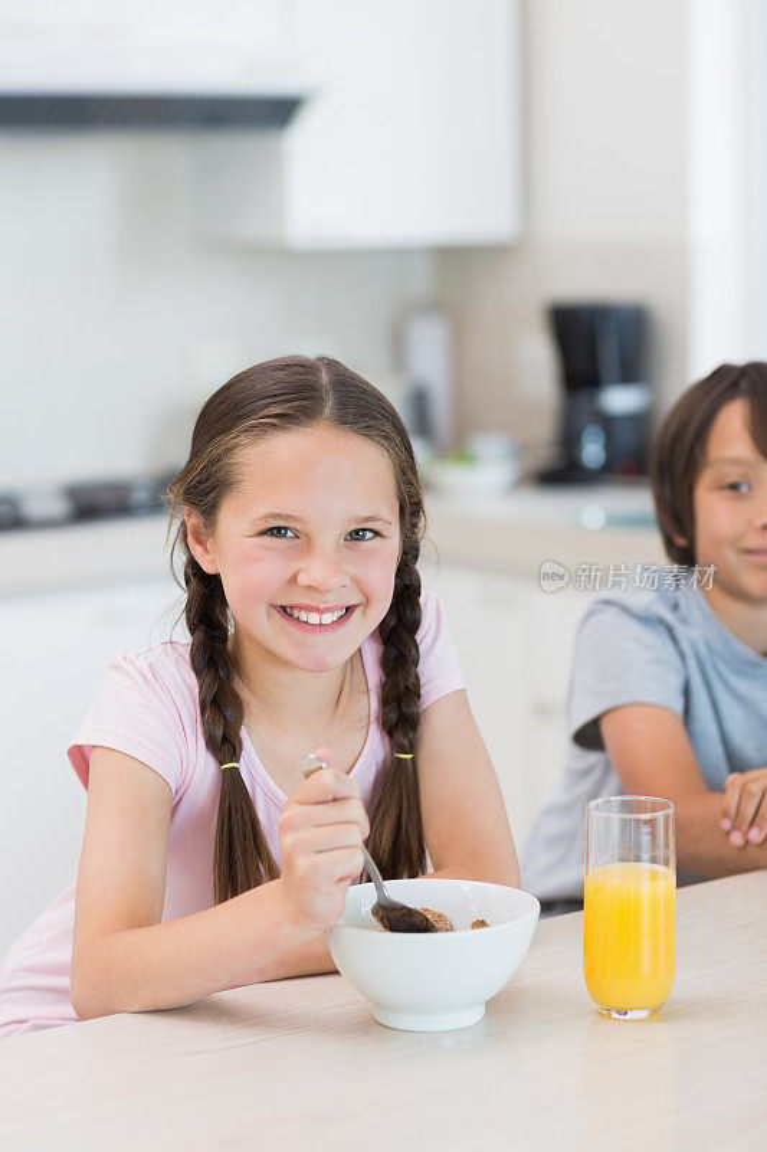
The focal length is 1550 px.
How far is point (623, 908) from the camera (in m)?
1.04
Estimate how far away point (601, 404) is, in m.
3.41
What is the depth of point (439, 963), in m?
1.00
